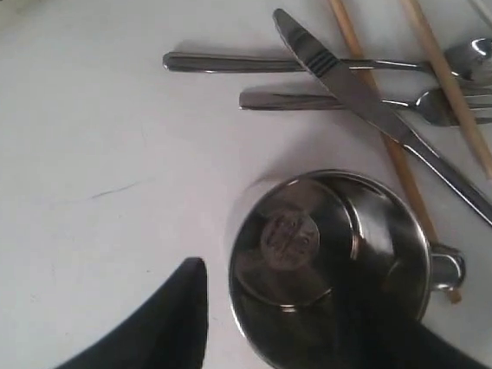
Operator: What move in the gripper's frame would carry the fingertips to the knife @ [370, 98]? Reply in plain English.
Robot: Move 0.059 m right, 0.027 m up and 0.146 m forward.
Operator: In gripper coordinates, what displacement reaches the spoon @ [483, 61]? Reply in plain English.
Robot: The hand-frame displacement from the fingertips to the spoon @ [483, 61] is 0.129 m right, 0.045 m up and 0.164 m forward.
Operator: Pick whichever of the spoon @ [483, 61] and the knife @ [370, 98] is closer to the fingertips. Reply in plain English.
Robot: The answer is the knife.
